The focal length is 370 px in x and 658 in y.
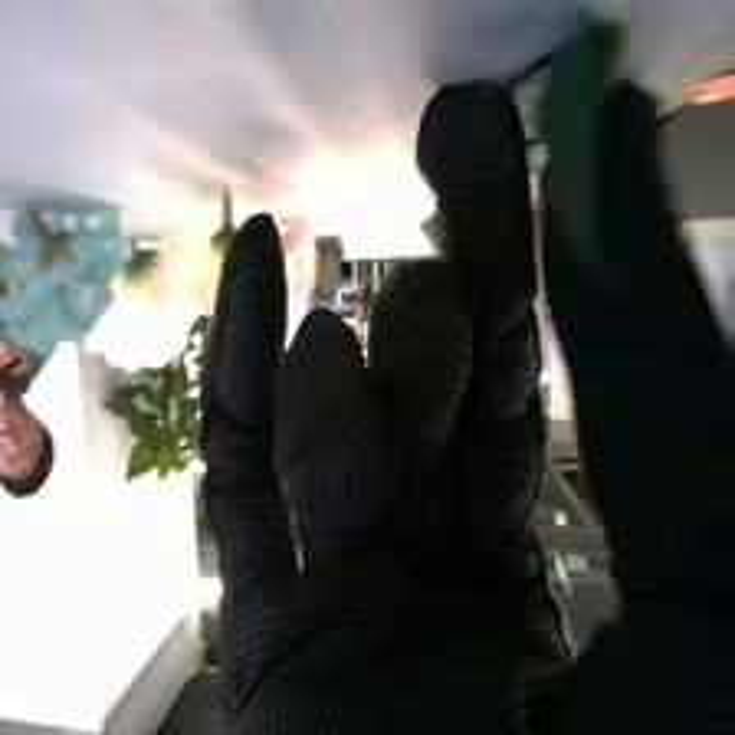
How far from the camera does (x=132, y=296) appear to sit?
20.0 centimetres

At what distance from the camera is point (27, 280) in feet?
0.454

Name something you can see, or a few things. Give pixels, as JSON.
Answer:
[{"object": "blurred green strip", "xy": [579, 149]}, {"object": "pale blue flower", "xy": [63, 270]}]
